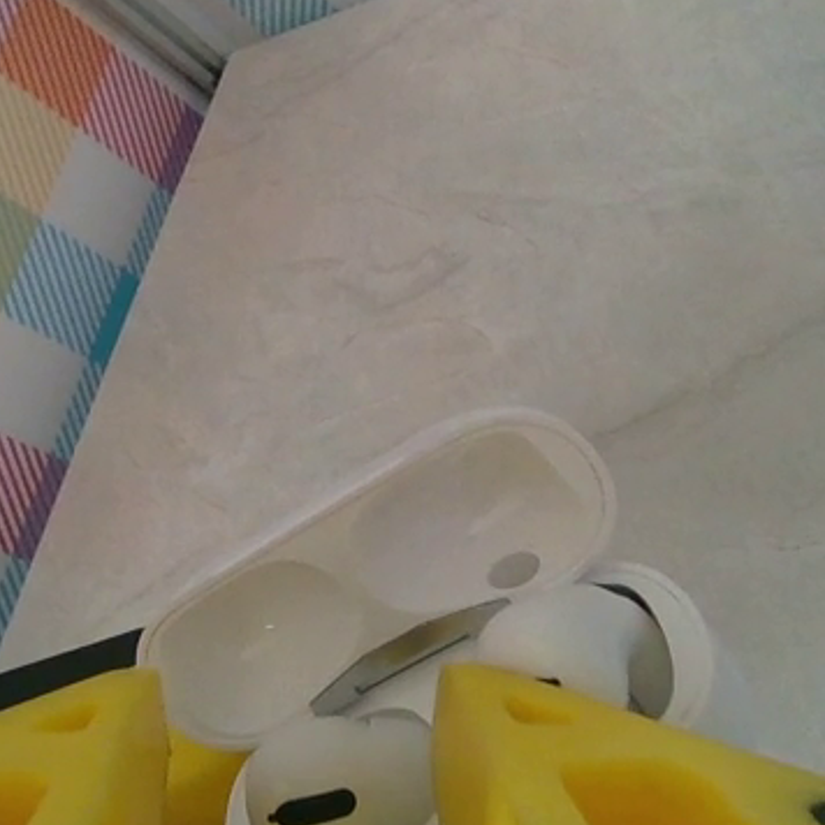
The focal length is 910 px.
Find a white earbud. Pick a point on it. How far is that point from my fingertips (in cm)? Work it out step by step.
Where the fingertips would meet: at (300, 715), depth: about 9.3 cm
White earbud: at (334, 784), depth: about 9.3 cm
Forward = object depth - fingertip depth = 9.3 - 9.3 = 0.0 cm
Right of the fingertips: about 0.4 cm
Down from the fingertips: about 0.7 cm
Straight-line distance = sqrt(forward^2 + right^2 + down^2) = sqrt(0.0^2 + 0.4^2 + 0.7^2) = 0.8 cm
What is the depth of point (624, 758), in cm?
7.0
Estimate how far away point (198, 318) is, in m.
0.662
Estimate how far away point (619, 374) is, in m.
0.407
